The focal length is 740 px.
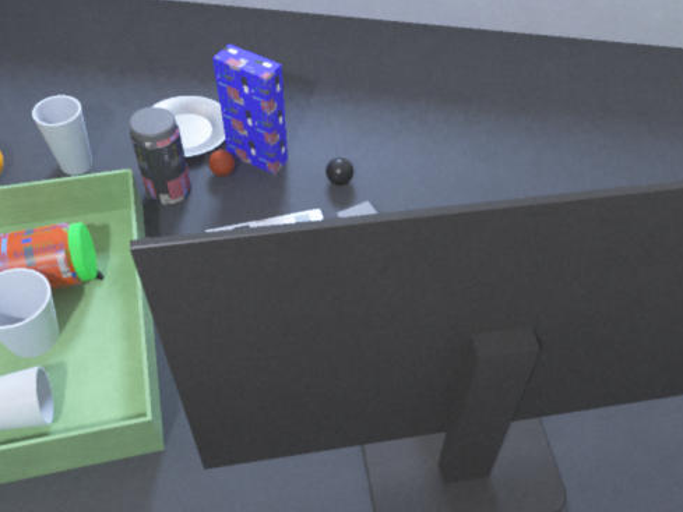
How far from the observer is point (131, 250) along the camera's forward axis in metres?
0.497

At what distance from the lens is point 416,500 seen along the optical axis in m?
0.820

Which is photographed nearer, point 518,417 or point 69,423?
point 518,417

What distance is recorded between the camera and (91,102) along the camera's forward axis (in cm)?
127.2

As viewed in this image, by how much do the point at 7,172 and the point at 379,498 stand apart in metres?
0.759

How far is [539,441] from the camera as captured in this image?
86.6 cm

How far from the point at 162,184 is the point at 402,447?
1.682 feet

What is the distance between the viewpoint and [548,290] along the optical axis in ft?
2.006

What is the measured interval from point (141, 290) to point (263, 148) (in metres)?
0.317

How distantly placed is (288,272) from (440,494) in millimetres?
412

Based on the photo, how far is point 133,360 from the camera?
3.102 feet

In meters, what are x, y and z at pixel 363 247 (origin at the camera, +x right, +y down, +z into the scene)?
(0.016, -0.006, 0.531)

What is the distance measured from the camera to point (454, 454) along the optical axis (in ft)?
2.533

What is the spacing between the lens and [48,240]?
958 mm

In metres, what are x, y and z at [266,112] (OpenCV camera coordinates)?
(-0.106, -0.204, 1.075)
